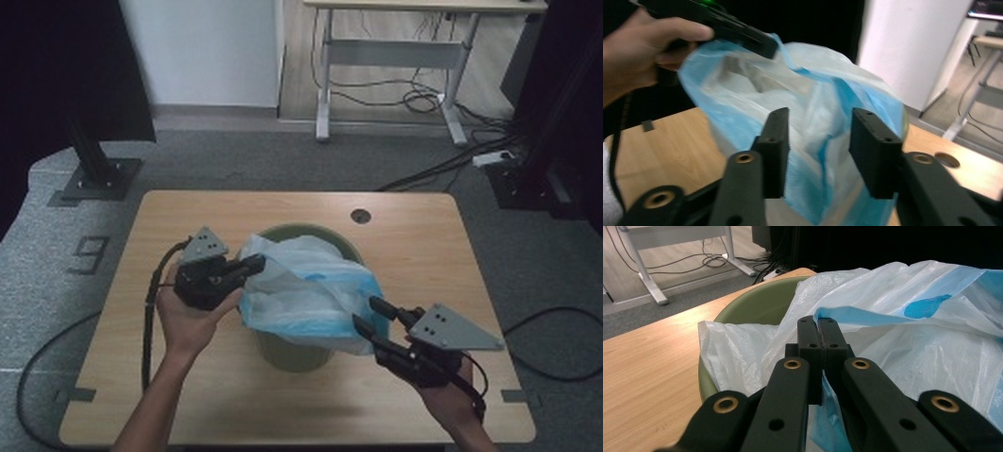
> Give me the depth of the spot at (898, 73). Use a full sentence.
The spot at (898, 73) sits 1.76 metres from the camera.
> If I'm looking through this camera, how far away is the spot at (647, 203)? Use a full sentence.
The range from the camera to the spot at (647, 203) is 0.05 metres.
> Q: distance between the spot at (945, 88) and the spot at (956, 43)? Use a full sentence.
The actual distance between the spot at (945, 88) and the spot at (956, 43) is close to 0.84 metres.
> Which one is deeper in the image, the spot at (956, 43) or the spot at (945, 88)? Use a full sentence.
Comparing the spot at (956, 43) and the spot at (945, 88), the more distant object is the spot at (945, 88).
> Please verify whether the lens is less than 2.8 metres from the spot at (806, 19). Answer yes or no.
yes
